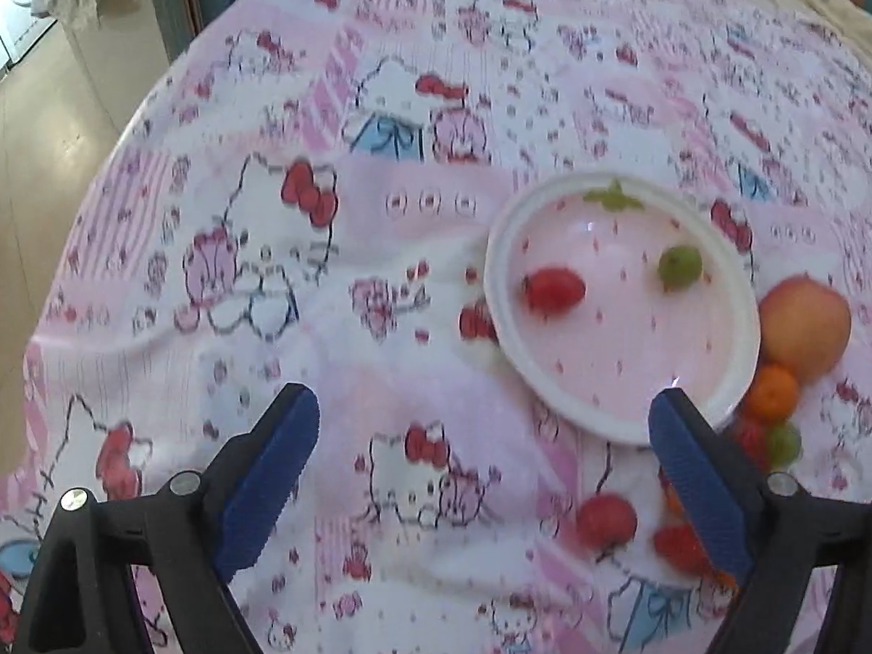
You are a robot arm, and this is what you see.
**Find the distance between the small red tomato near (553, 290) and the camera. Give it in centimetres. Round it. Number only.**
26

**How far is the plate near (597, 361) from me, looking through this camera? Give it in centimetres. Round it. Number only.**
27

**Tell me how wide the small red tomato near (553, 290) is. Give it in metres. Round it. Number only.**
0.04

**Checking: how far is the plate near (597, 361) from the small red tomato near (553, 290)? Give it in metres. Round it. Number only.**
0.05

